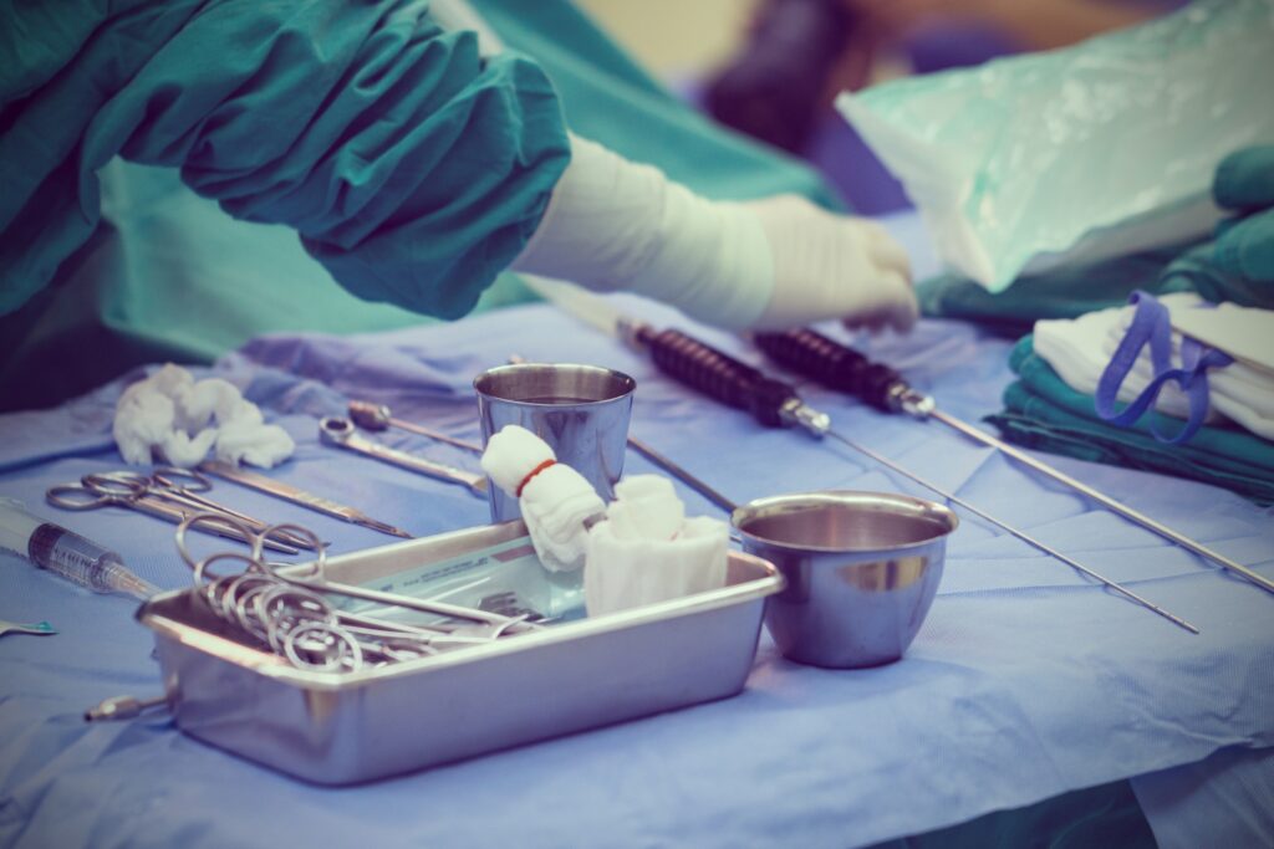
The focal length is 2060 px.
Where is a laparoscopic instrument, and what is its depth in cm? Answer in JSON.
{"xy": [773, 405], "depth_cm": 103.0}
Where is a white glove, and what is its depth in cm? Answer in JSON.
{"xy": [717, 251], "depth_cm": 107.5}
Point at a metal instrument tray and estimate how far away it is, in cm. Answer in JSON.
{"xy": [454, 680], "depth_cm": 69.5}
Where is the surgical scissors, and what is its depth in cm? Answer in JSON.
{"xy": [317, 618], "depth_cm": 72.4}
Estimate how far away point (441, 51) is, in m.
0.95
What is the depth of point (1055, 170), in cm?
116.1
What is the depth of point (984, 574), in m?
0.85
